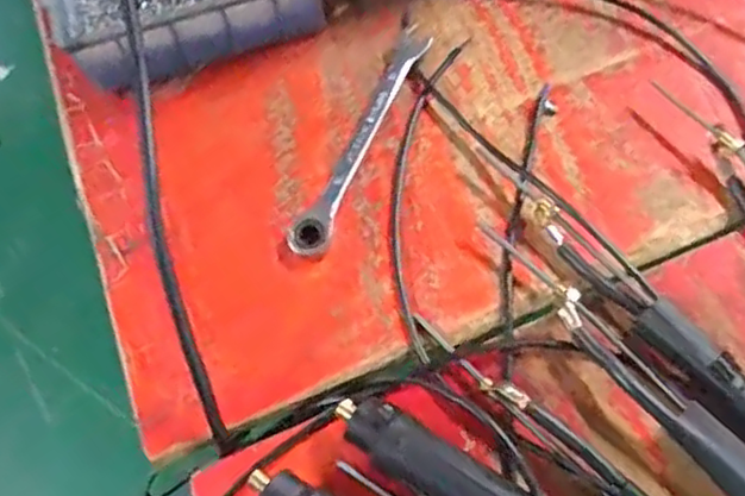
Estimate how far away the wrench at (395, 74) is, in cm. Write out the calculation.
Edge pixels: (424, 34), (297, 256)
Physical size parallel to the image plane ≈ 14.2 cm
Size in the image = √((424 - 297)² + (256 - 34)²) = 256 px
Focal length ≈ 760 px
Depth = focal length × physical size / size in the image = 760 × 14.2 / 256 = 42.2 cm
